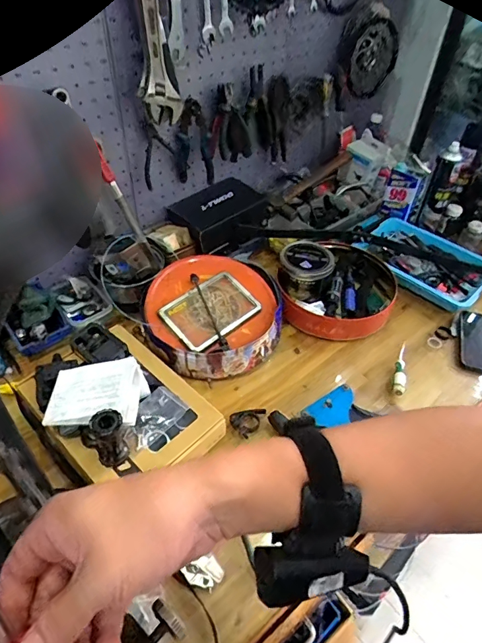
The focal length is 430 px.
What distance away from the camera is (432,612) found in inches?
33.03

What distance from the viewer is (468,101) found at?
103.6cm

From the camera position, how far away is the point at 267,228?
115.6 cm

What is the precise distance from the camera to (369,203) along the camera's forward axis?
4.039 ft

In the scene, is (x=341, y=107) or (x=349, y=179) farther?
(x=349, y=179)

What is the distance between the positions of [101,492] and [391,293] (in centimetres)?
95.0

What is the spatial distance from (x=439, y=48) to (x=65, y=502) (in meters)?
1.293

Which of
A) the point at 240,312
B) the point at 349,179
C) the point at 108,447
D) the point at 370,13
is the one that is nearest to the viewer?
the point at 108,447

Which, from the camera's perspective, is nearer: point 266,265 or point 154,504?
point 154,504

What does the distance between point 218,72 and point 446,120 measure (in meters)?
0.634

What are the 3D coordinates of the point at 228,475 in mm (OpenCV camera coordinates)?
(-7, 85, 236)

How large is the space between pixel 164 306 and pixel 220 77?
1.661ft

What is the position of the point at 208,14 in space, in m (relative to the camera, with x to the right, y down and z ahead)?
(-0.060, -0.563, 0.787)

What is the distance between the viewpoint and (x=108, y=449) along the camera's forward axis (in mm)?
648

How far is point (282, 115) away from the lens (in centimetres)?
107.4

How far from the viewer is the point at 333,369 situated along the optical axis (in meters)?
0.886

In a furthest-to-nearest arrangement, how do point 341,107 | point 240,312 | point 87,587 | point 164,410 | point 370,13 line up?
point 341,107, point 370,13, point 240,312, point 164,410, point 87,587

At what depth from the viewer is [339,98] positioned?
1.113 m

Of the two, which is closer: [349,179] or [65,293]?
[65,293]

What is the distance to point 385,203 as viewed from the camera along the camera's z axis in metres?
1.213

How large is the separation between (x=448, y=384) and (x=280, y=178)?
2.270 feet

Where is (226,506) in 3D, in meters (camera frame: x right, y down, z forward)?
(-0.008, 0.101, 0.235)

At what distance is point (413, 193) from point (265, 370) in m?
0.651
